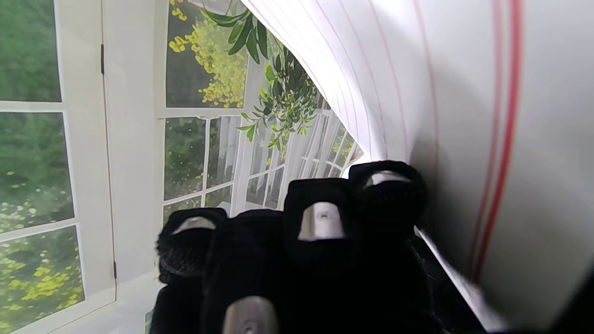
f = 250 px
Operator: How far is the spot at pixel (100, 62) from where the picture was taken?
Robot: 35.3 centimeters
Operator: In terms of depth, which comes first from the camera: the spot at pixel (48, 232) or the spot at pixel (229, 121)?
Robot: the spot at pixel (48, 232)
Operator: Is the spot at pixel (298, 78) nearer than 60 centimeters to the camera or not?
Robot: no
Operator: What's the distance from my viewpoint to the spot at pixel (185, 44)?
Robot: 43.6 centimeters
